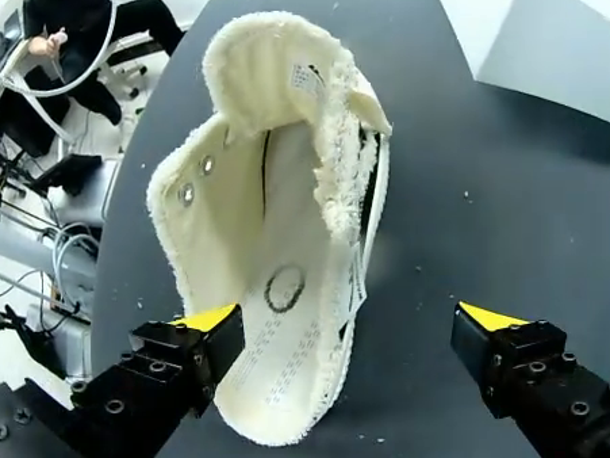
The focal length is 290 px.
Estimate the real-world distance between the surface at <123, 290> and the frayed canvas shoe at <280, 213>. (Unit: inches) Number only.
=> 6.0
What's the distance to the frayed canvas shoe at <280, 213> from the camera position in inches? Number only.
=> 7.6
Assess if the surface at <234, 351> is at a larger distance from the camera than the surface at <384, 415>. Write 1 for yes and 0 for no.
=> 0
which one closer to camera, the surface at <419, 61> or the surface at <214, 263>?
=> surface at <214, 263>
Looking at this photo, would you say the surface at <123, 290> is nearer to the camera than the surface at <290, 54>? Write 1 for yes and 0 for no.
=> 0
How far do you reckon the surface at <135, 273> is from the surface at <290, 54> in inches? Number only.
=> 7.8
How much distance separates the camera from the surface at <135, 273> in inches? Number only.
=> 8.0
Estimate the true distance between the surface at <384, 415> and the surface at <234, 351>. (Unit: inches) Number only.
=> 4.6
